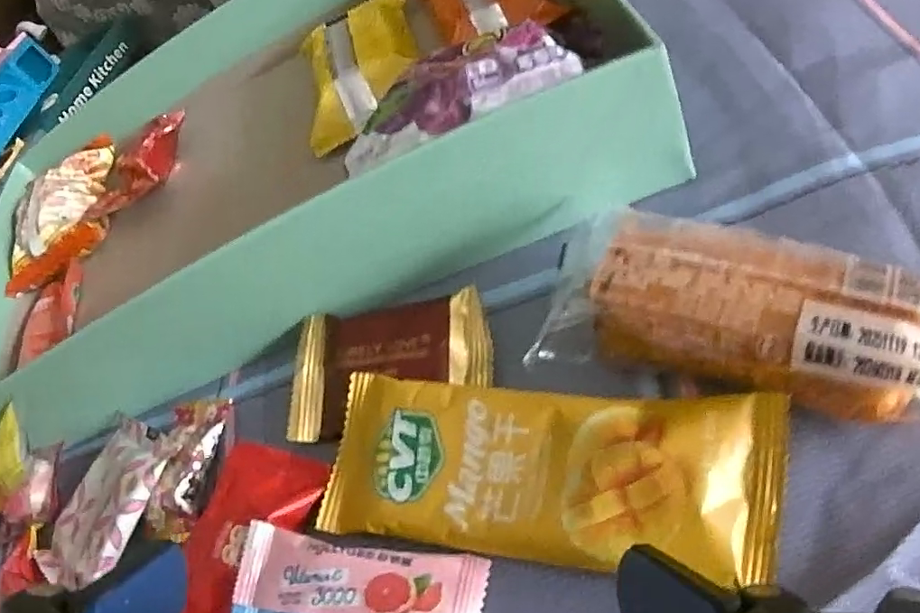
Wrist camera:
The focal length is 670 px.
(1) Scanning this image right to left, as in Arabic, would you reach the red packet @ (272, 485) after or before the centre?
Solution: After
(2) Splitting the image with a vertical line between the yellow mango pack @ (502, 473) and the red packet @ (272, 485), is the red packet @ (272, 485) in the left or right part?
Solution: Left
